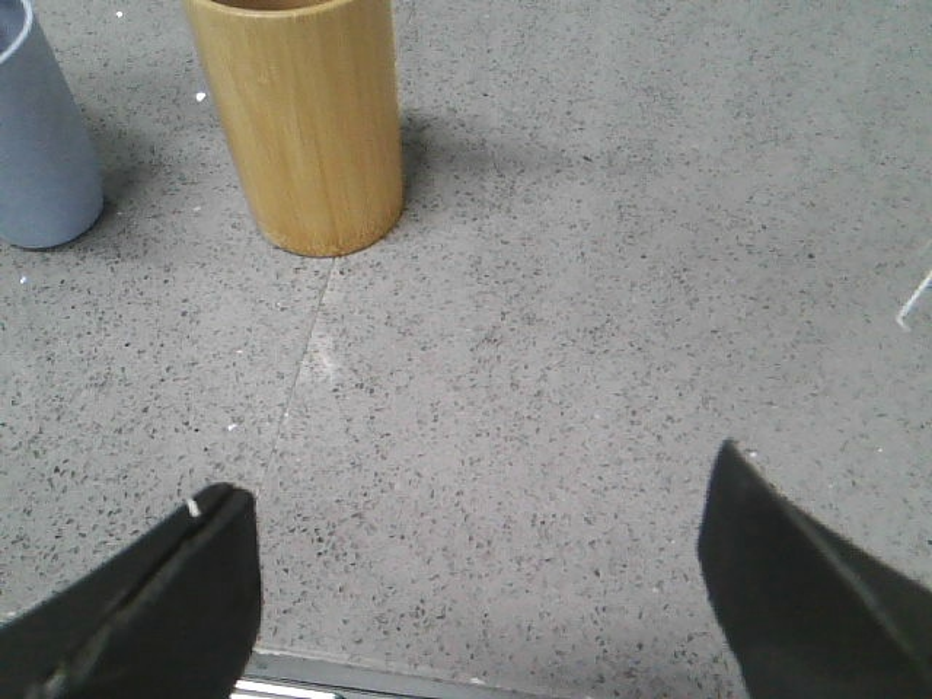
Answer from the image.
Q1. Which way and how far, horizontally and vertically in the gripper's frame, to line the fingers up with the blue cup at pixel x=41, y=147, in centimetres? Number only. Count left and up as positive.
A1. (19.0, 3.5)

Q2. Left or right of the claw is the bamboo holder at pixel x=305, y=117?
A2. left

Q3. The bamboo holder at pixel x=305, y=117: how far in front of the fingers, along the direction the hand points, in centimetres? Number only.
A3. 20.3

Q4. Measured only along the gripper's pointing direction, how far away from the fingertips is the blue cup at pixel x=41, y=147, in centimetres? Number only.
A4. 22.9

